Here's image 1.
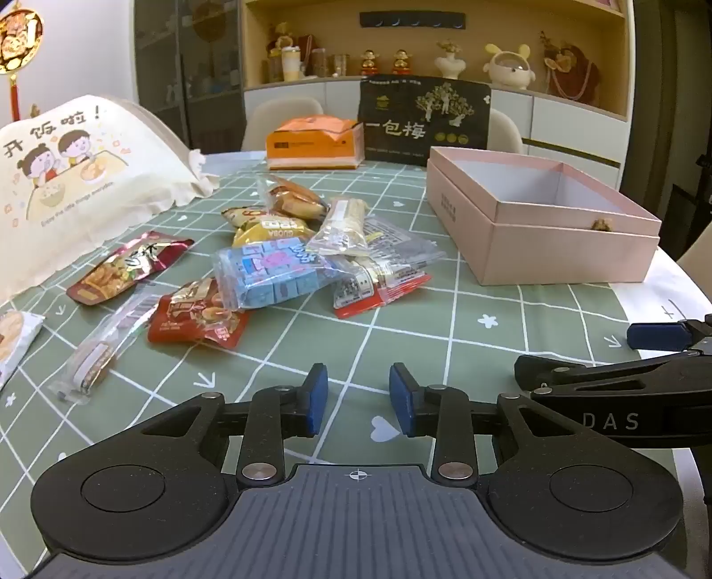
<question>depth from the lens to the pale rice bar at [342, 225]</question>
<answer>It's 251 mm away.</answer>
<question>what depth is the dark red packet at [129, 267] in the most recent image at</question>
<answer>Estimated at 251 mm.</answer>
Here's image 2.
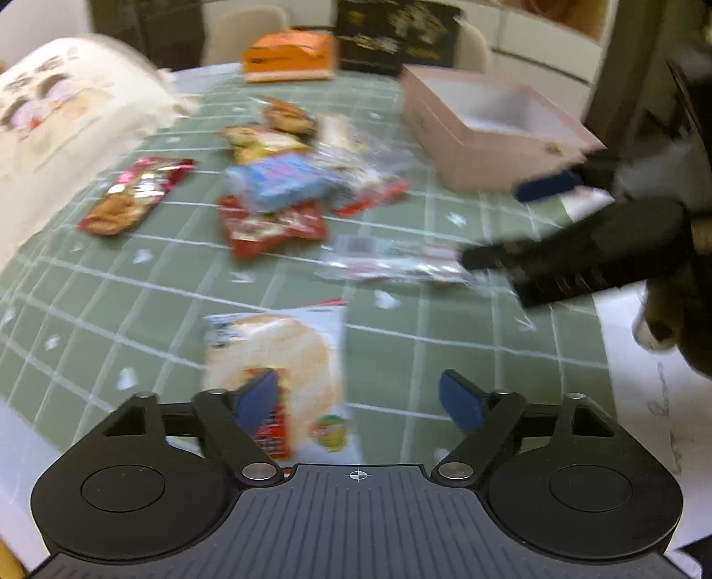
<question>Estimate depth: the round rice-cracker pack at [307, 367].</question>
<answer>About 173 mm from the camera.</answer>
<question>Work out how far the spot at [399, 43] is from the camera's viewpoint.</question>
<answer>Looks like 467 mm.</answer>
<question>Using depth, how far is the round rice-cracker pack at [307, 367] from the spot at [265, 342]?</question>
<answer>28 mm or so.</answer>
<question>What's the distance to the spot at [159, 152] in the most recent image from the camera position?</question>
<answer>The depth is 343 mm.</answer>
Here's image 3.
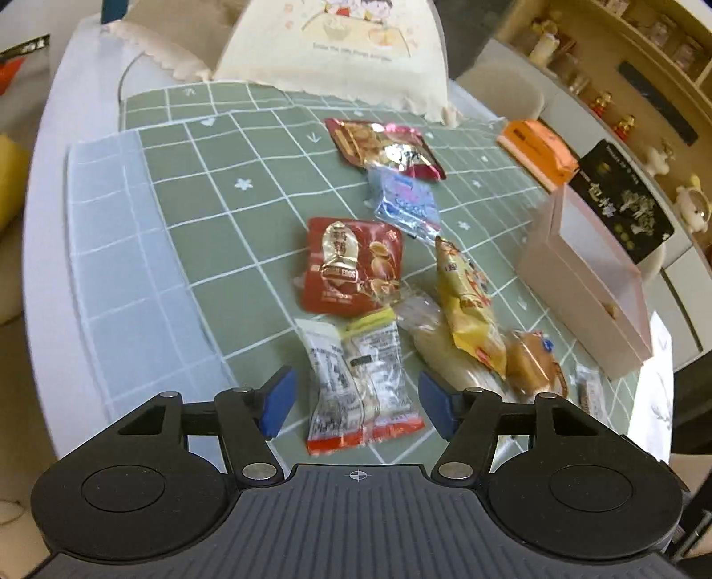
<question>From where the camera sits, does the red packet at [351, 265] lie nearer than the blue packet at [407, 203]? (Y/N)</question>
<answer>Y</answer>
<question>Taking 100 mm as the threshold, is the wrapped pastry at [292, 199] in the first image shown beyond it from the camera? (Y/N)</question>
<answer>Y</answer>
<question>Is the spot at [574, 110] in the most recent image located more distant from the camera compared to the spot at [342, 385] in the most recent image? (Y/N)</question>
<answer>Y</answer>
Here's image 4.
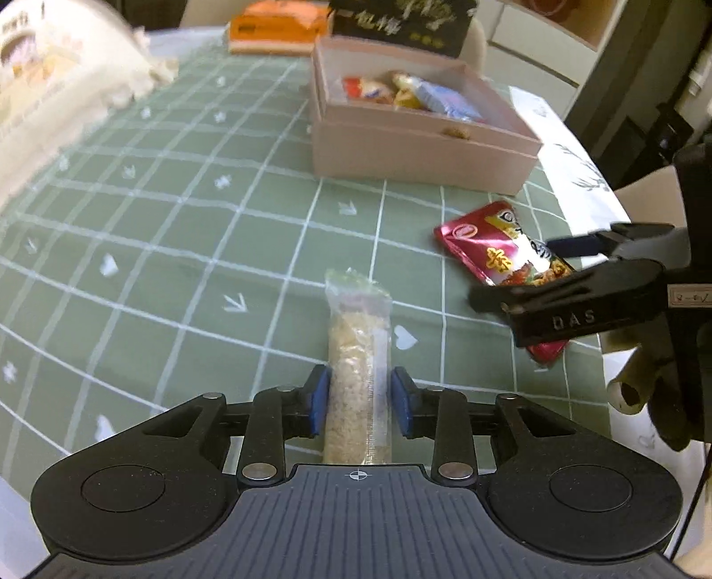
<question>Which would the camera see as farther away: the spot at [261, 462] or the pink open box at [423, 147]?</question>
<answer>The pink open box at [423, 147] lies farther out.</answer>
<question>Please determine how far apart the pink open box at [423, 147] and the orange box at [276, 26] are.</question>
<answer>roughly 353 mm</answer>
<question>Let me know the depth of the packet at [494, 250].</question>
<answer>Approximately 226 mm.</answer>
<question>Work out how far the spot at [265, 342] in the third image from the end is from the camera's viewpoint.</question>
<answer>Somewhere near 178 mm.</answer>
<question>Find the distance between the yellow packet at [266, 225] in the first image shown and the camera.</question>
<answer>Roughly 267 mm.</answer>
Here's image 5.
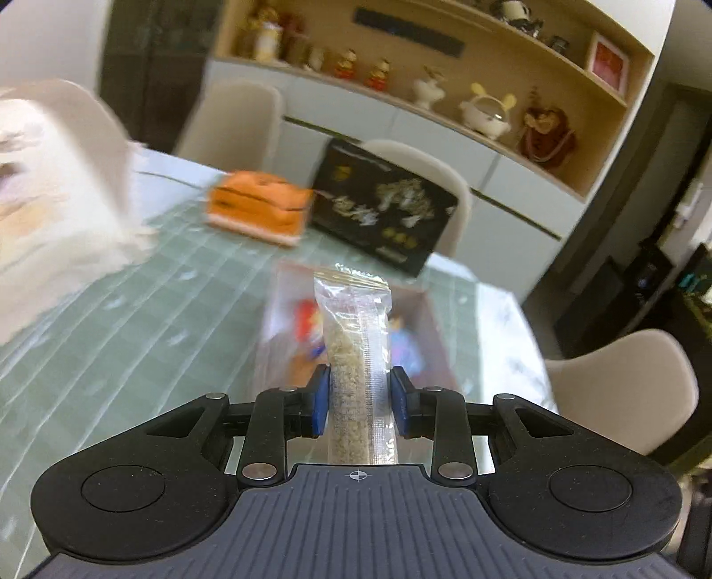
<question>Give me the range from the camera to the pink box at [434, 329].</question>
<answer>Roughly 390 mm from the viewpoint.</answer>
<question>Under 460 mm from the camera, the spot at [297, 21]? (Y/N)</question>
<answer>N</answer>
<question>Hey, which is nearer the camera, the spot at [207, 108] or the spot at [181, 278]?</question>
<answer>The spot at [181, 278] is nearer.</answer>
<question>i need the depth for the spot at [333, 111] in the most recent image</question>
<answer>1129 mm from the camera.</answer>
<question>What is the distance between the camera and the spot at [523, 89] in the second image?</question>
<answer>It's roughly 383 mm from the lens.</answer>
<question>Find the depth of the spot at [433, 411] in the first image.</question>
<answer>About 101 mm from the camera.</answer>
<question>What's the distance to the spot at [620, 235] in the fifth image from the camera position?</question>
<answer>About 2140 mm from the camera.</answer>
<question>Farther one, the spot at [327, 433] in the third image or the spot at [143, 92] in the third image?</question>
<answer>I'd go with the spot at [143, 92] in the third image.</answer>
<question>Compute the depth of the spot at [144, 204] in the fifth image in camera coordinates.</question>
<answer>Estimated at 482 mm.</answer>
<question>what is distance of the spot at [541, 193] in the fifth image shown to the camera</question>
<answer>1126 mm or so.</answer>
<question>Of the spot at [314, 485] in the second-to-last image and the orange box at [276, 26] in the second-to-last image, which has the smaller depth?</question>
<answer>The spot at [314, 485] in the second-to-last image is closer to the camera.</answer>
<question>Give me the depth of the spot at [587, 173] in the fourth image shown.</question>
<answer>Roughly 377 mm from the viewpoint.</answer>
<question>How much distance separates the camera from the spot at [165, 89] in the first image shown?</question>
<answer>Looks like 1387 mm.</answer>
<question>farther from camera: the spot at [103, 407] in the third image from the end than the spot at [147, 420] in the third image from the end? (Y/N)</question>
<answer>Y</answer>
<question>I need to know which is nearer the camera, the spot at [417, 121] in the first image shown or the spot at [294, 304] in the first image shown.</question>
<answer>The spot at [294, 304] in the first image shown is nearer.</answer>
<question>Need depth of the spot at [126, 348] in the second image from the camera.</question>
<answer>190 mm or so.</answer>
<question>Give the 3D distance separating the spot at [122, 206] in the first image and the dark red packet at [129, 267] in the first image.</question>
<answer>The distance is about 179 mm.</answer>
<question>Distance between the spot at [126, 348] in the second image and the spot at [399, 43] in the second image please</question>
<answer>608 mm</answer>
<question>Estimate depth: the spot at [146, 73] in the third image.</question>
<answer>288 mm.</answer>
